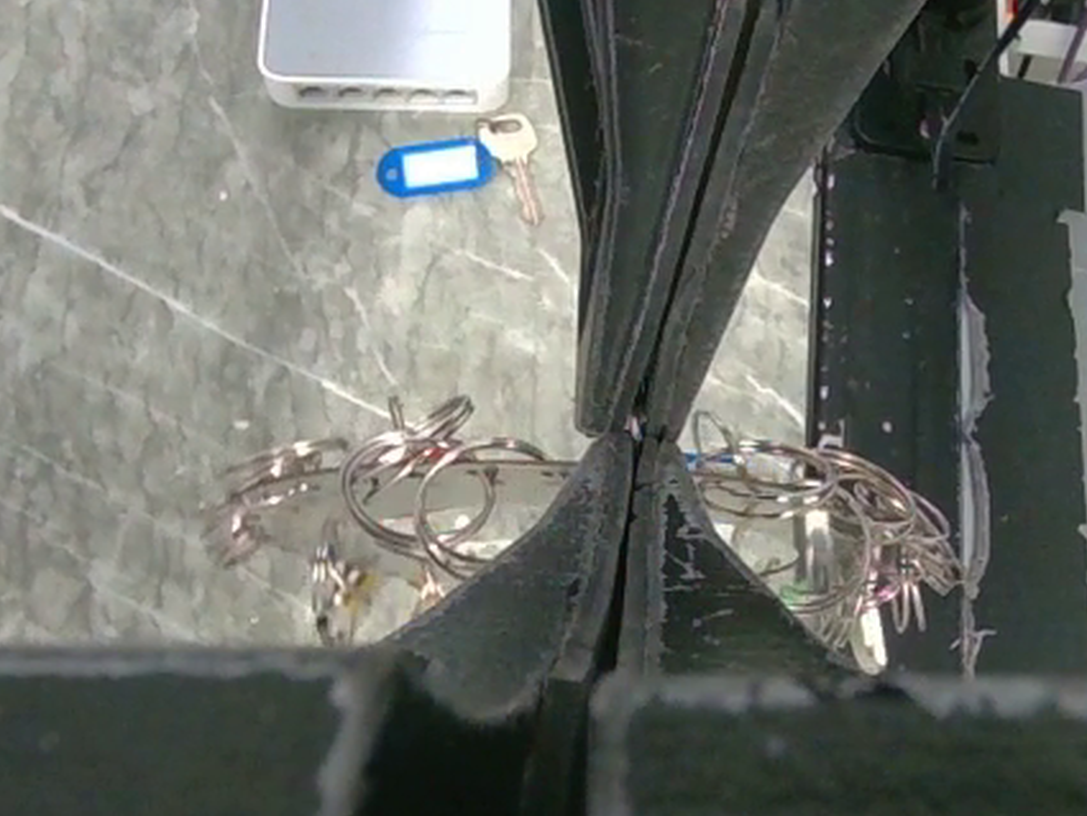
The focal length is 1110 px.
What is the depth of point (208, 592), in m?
0.41
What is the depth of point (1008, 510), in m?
0.46
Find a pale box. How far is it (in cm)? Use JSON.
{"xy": [387, 21], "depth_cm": 47.1}
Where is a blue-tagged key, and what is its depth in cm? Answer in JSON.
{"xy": [441, 170], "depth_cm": 47.2}
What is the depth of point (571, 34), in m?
0.16
